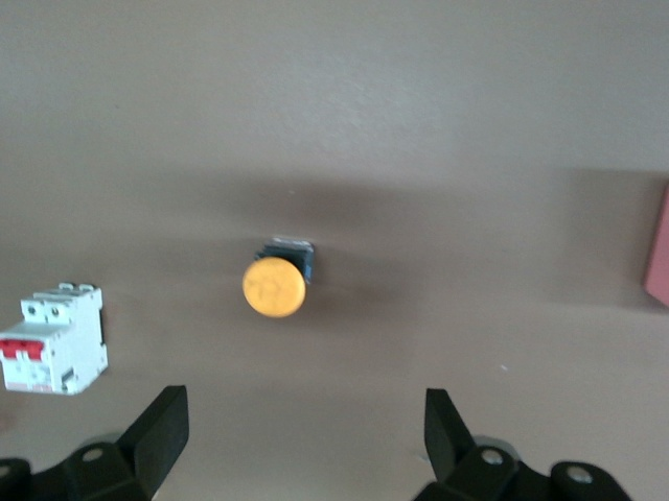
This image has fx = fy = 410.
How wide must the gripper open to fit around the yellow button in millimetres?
40 mm
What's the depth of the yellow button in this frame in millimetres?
256 mm
